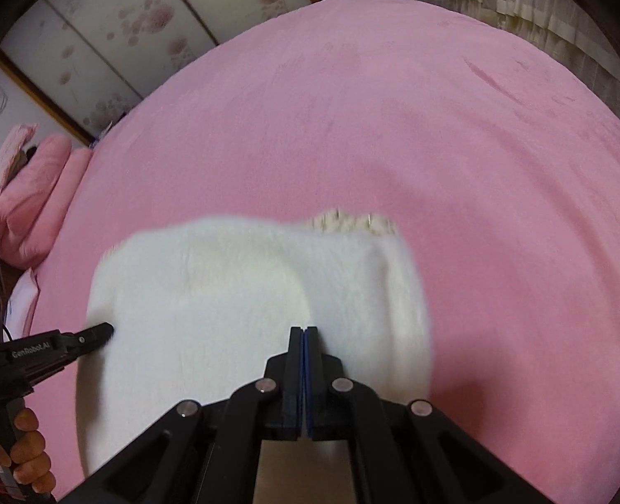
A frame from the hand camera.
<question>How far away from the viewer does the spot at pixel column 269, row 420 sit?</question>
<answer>6.4 centimetres</answer>
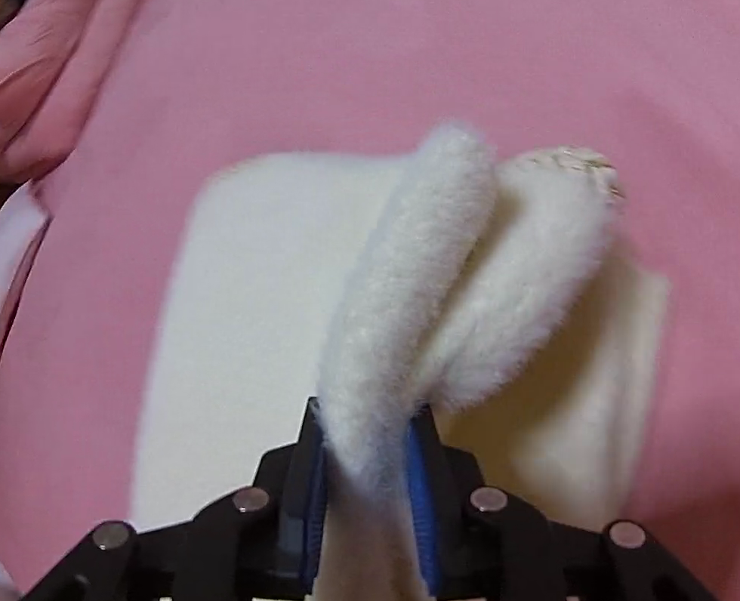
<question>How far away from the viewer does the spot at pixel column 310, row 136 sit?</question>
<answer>35.0 centimetres</answer>
